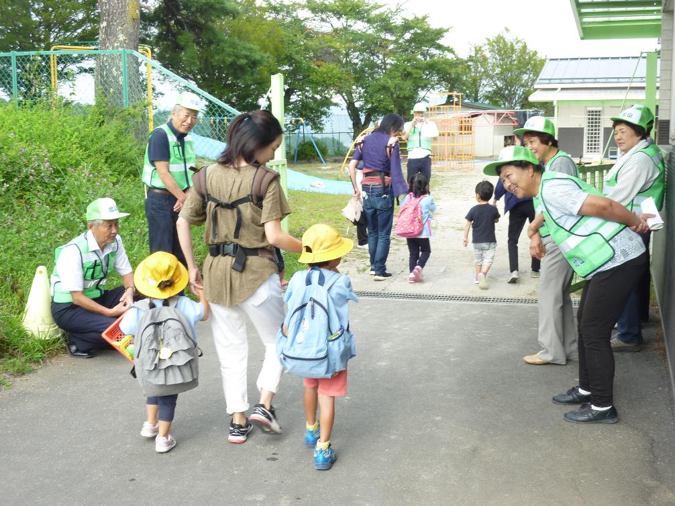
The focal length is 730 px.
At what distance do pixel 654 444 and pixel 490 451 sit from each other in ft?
2.94

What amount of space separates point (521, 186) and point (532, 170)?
120 mm

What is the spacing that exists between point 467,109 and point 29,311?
145 ft

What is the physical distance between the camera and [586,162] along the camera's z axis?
50.8 feet

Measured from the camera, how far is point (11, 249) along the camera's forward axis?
707 cm

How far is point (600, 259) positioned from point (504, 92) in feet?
187

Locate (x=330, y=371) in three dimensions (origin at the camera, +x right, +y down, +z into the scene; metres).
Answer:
(-0.04, 0.60, 3.69)

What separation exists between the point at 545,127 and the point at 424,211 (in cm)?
304

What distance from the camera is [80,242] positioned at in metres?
5.50

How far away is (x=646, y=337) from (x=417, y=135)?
236 inches

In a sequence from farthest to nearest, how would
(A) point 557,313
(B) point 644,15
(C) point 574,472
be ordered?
(B) point 644,15, (A) point 557,313, (C) point 574,472

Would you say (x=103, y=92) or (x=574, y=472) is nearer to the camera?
(x=574, y=472)

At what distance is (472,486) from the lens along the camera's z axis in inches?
142

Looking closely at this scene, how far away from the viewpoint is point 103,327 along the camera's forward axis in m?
5.63

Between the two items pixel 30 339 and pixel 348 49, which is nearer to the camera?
pixel 30 339

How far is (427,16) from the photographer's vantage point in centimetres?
4007

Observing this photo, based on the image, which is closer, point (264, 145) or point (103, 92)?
point (264, 145)

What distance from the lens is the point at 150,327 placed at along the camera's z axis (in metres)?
3.92

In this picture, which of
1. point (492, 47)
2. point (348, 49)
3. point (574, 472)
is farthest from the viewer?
point (492, 47)

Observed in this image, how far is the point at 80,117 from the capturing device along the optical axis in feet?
34.9

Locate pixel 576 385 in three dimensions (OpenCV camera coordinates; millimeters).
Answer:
(1606, 890, 4900)

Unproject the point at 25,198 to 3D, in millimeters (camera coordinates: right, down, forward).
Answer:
(-3666, -642, 8574)

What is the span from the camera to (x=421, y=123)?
11446mm
